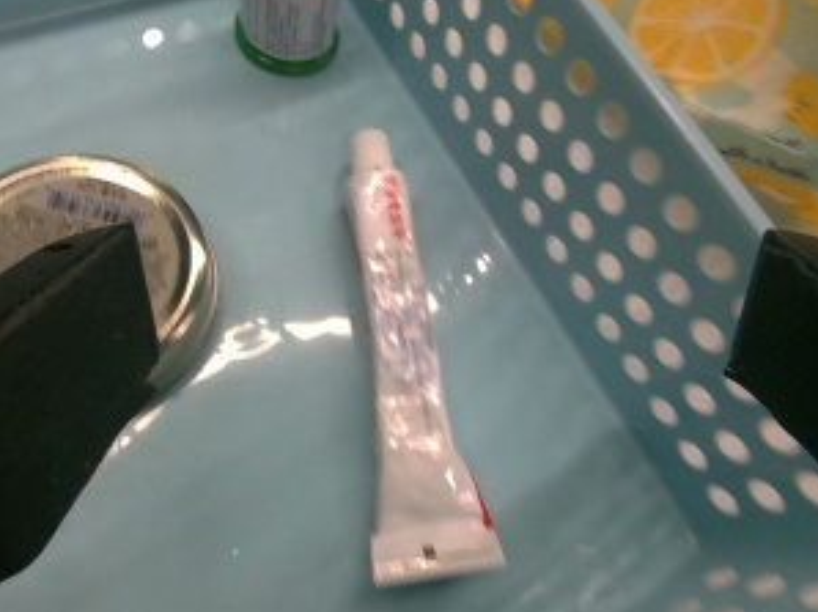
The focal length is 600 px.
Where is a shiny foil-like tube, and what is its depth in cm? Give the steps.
Pixel: (404, 355)
Endpoints: (361, 130), (440, 578)
Apparent size = √((440 − 361)² + (578 − 130)²) = 455 px
Real size ≈ 13.8 cm
Distance = focal length × real size ÷ apparent size = 600 × 13.8 ÷ 455 = 18.2 cm
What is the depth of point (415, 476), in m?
0.161
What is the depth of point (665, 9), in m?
0.213
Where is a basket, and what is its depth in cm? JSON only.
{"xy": [646, 231], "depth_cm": 15.9}
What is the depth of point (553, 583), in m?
0.173
